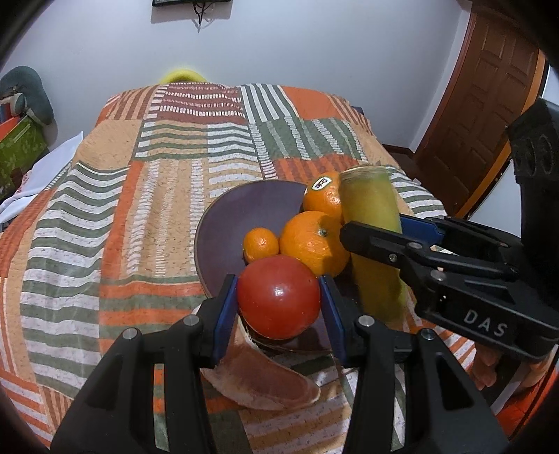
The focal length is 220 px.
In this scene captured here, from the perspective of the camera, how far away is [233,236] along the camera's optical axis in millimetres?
197

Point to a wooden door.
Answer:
(489, 105)

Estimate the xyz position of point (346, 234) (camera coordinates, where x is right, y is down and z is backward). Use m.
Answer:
(0.039, 0.006, -0.122)

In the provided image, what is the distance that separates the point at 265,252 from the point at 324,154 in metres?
0.239

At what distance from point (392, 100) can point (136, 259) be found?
6.267 ft

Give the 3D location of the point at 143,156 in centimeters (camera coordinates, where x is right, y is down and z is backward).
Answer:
(-20.5, -10.3, -26.2)

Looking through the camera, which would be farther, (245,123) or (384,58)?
(384,58)

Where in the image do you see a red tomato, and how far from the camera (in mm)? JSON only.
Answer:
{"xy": [280, 297], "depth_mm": 100}

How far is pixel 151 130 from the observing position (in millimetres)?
287

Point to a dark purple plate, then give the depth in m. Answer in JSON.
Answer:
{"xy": [245, 210], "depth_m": 0.218}

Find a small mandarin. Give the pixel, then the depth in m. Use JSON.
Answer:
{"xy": [260, 244], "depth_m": 0.168}

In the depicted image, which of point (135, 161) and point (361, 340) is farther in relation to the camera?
point (135, 161)

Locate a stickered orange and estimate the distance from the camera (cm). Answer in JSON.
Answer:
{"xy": [323, 197], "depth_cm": 20.4}

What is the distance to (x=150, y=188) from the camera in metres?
0.222

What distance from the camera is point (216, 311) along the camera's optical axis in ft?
0.277

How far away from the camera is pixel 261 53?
908mm

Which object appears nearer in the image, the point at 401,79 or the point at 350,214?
the point at 350,214

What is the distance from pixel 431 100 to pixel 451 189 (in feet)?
2.913

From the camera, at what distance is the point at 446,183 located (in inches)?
60.38

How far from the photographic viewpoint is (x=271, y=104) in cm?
42.3

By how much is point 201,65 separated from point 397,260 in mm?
1258

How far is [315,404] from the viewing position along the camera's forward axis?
119mm
